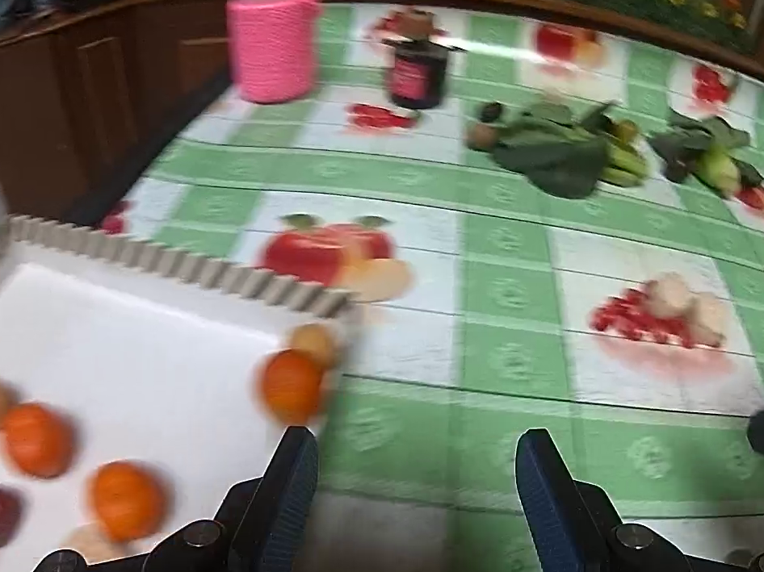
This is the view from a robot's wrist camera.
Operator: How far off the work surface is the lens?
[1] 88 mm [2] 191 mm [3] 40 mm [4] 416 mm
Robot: [2]
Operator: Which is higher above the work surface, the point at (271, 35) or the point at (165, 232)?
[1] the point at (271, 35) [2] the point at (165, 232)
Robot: [1]
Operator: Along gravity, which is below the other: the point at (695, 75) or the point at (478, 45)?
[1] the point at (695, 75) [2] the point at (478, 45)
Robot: [2]
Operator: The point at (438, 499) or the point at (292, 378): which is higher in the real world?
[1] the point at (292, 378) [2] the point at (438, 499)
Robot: [1]
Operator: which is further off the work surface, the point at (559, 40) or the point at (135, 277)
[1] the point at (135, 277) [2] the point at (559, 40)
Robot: [2]
